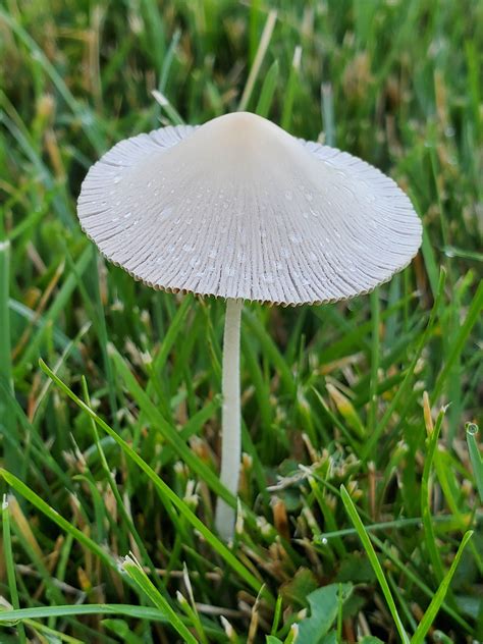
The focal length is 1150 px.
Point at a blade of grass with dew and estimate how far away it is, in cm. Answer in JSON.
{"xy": [163, 490], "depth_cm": 13.5}
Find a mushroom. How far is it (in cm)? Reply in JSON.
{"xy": [246, 228], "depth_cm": 13.0}
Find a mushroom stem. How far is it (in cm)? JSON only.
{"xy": [229, 418], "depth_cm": 14.6}
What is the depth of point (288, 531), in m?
0.15
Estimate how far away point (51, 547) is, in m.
0.15
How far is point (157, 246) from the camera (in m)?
0.13
